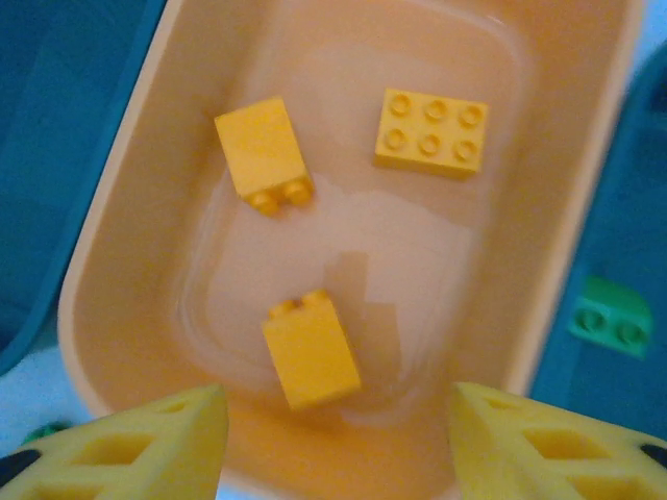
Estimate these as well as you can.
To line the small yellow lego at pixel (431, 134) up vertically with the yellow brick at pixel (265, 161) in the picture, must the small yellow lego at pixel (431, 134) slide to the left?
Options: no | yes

yes

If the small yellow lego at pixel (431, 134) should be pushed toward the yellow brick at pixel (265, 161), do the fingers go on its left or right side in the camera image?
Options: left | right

right

